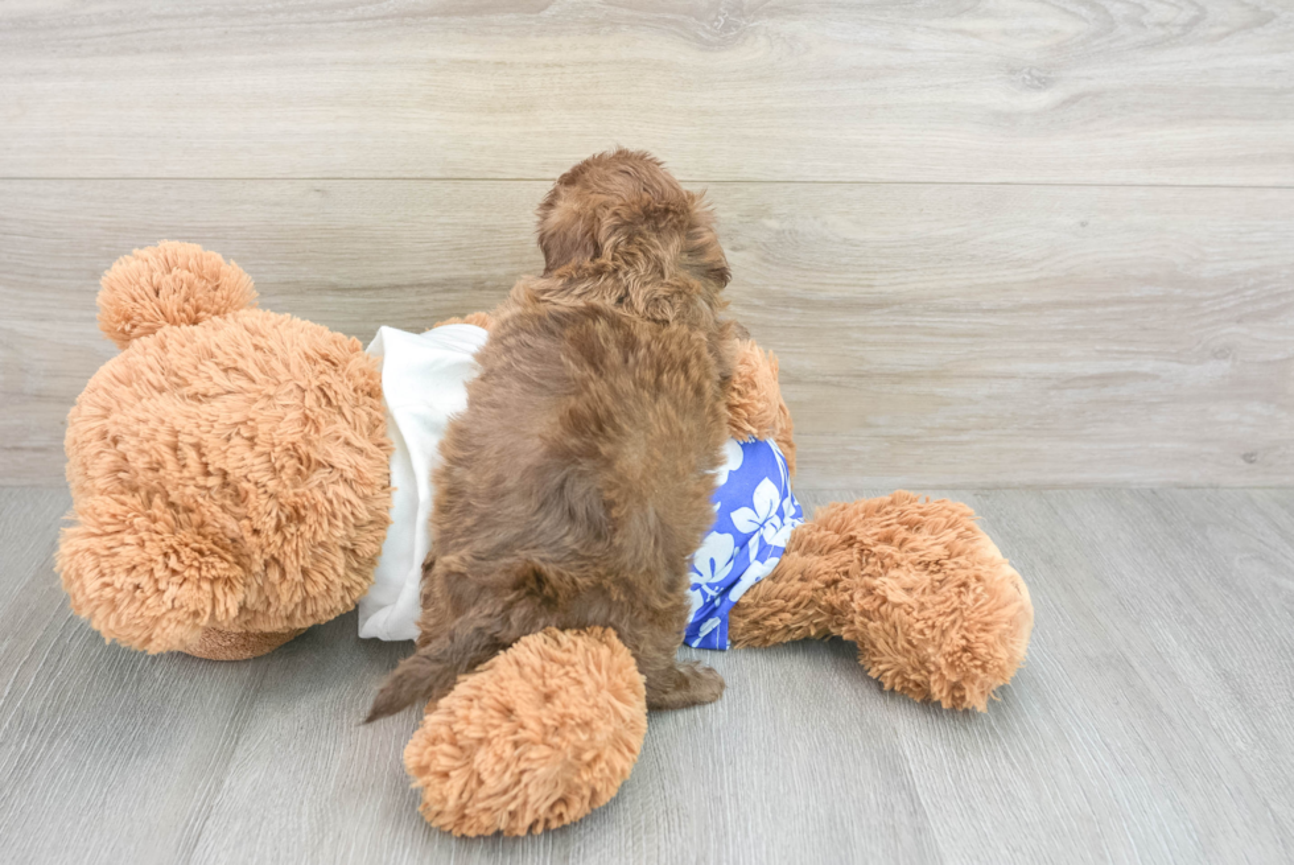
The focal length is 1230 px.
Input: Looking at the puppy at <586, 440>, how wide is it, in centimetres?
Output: 11.1 centimetres
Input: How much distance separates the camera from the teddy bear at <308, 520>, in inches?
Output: 21.0 inches
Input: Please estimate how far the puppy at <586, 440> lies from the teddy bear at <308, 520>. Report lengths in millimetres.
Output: 127 millimetres
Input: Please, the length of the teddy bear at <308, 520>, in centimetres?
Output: 42.7 centimetres
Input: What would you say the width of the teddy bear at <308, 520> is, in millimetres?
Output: 220 millimetres
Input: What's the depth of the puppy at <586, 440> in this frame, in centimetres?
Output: 51.7 centimetres
